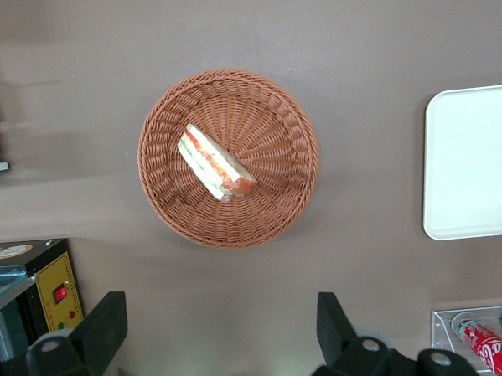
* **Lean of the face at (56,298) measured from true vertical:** 0°
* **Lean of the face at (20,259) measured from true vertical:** 2°
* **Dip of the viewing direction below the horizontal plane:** 77°
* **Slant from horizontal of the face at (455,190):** 0°
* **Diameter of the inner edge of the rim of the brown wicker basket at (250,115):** 27 centimetres
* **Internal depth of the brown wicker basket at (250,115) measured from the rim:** 4 centimetres
